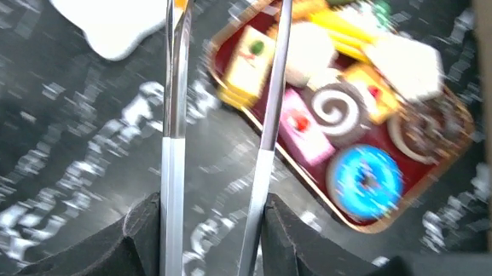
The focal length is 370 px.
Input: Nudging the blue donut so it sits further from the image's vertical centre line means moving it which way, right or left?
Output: Right
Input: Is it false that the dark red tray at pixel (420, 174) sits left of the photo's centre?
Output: Yes
